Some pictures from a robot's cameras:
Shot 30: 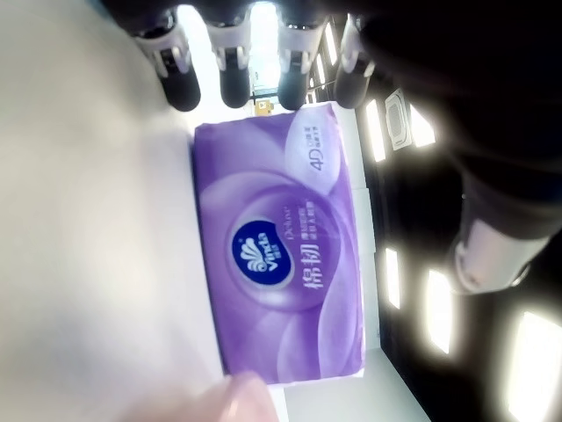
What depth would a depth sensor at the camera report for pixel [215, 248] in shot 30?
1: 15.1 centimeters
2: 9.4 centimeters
1: 15.1 centimeters

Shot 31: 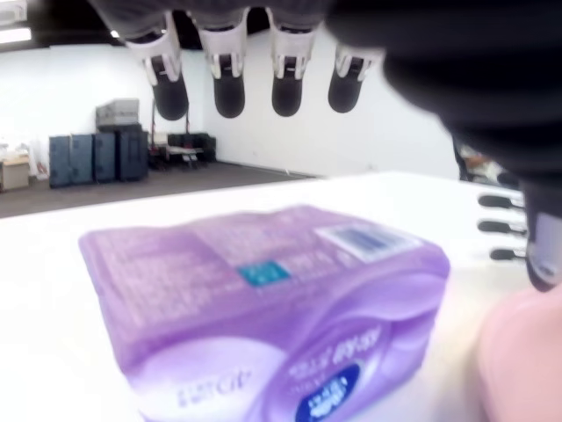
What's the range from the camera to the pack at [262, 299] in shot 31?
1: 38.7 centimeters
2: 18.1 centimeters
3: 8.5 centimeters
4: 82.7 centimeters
3: 8.5 centimeters

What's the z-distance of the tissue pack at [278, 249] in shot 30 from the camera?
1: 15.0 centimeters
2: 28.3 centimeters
1: 15.0 centimeters

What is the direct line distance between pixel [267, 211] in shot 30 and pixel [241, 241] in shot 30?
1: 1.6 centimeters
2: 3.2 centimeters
1: 1.6 centimeters

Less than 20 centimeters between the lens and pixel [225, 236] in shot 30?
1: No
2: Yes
2: Yes

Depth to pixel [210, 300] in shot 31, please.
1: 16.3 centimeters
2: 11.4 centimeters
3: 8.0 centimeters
3: 8.0 centimeters

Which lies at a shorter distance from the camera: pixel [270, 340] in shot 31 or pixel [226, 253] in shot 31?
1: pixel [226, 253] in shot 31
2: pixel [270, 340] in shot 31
2: pixel [270, 340] in shot 31

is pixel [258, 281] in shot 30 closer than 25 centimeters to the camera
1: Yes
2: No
1: Yes

